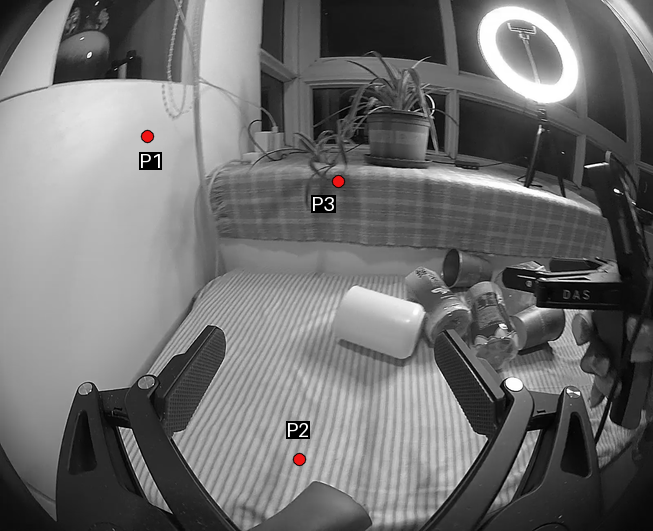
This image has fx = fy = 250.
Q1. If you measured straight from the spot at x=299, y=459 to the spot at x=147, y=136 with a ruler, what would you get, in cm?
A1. roughly 47.0 cm

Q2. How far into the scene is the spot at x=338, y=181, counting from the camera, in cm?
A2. roughly 40.9 cm

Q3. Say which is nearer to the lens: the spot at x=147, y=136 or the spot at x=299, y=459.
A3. the spot at x=299, y=459

